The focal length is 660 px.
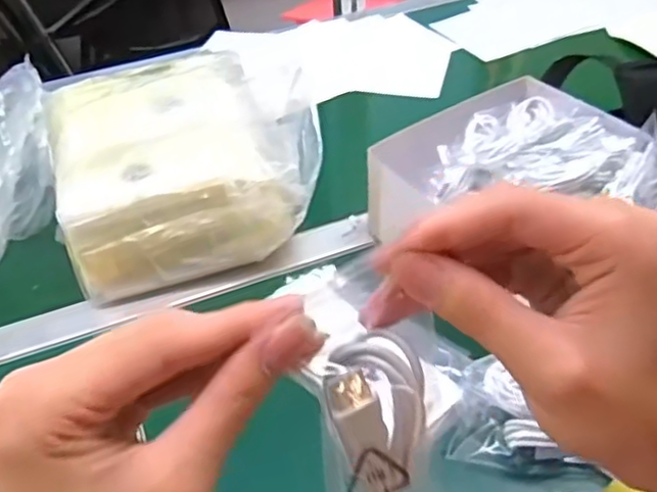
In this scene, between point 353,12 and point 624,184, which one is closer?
point 624,184

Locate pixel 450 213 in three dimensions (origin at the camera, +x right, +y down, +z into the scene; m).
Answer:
(0.038, -0.010, 0.207)

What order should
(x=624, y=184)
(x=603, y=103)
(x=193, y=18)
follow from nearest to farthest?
(x=624, y=184)
(x=603, y=103)
(x=193, y=18)

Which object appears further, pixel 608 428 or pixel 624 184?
pixel 624 184

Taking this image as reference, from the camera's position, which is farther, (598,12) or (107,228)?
(598,12)

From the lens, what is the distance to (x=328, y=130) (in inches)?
33.07

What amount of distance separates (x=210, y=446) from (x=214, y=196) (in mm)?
360

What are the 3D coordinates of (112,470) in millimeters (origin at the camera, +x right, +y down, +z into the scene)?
(-60, 62, 184)

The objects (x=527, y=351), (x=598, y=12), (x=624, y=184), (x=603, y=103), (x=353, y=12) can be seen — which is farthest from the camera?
(x=598, y=12)

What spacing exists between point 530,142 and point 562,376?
0.397 meters

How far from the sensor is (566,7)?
116.2 cm

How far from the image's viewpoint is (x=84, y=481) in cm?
18.1

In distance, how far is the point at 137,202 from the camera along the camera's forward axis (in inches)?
20.93

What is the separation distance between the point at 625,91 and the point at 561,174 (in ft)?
0.790

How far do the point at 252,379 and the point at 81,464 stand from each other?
0.052 m

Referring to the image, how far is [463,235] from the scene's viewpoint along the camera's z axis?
20.7 cm

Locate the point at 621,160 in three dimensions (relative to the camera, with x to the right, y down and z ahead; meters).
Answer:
(0.227, -0.066, 0.517)

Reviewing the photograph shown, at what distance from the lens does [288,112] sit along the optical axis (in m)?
0.583

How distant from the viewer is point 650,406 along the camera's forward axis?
0.207 metres

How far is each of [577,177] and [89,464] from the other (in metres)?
0.432

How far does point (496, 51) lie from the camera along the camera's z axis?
1.252 metres

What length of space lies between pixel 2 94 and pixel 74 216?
121 millimetres

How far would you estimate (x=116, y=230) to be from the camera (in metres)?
0.538
